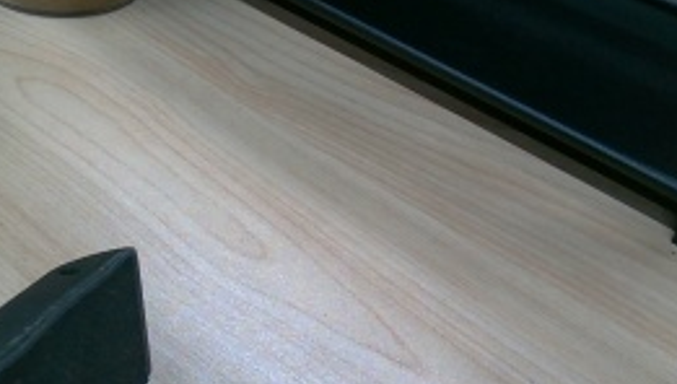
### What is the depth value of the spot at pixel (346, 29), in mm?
291

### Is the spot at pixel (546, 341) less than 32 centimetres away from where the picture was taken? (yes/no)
Yes.

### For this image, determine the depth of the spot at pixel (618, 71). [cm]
29

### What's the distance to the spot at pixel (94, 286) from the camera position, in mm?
76

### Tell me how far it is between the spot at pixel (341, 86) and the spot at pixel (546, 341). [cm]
15

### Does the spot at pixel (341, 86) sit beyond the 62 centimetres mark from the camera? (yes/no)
No.

